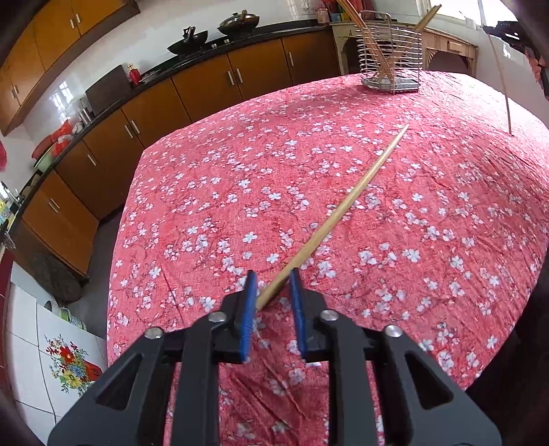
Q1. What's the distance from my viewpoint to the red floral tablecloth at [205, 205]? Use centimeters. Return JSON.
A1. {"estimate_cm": 19.7}

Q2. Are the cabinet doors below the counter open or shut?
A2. The cabinet doors below the counter are shut.

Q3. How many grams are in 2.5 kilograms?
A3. There are 2500 grams in 2.5 kilograms.

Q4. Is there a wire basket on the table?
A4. Yes, a wire basket stands at the far end of the table.

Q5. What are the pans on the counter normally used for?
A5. They are normally used for cooking food.

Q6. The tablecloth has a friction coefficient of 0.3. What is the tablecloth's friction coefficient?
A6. The tablecloth's friction coefficient is 0.3.

